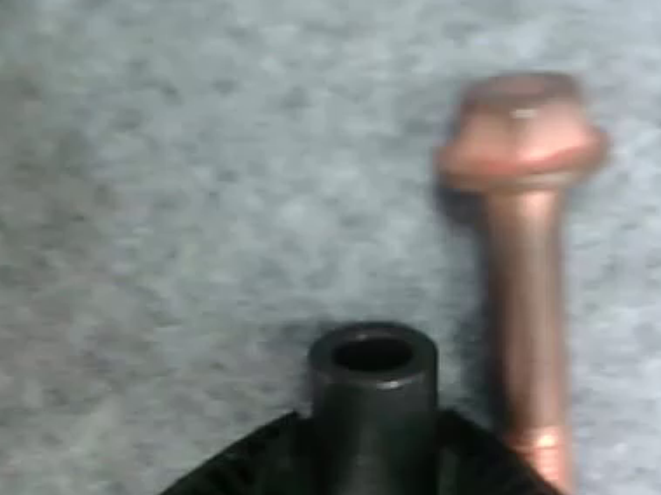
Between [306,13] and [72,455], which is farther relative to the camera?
[72,455]

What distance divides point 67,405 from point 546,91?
3.54 inches

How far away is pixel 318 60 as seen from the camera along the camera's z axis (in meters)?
0.103

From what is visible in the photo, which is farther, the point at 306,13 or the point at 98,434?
the point at 98,434

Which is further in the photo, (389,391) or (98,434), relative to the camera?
(98,434)

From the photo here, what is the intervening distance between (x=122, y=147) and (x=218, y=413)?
4.6 centimetres

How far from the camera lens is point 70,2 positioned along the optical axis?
0.335 ft

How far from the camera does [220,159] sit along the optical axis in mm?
110

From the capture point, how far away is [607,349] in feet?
0.389

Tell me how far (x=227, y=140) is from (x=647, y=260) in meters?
0.061

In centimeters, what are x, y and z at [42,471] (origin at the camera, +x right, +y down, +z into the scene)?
(-5.0, 3.9, 13.9)

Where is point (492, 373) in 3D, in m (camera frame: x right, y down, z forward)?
(0.025, 0.020, 0.122)

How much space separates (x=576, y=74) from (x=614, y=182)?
16 millimetres

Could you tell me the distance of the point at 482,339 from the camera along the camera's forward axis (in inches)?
4.71

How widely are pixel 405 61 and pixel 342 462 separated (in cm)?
5.5

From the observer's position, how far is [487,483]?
105mm

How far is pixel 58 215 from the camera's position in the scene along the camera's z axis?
4.56 inches

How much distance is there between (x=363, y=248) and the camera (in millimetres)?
114

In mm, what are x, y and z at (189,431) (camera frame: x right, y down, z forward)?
(-24, 31, 132)

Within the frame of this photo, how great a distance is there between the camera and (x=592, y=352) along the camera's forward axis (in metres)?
0.119

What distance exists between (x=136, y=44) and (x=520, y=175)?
0.052 meters
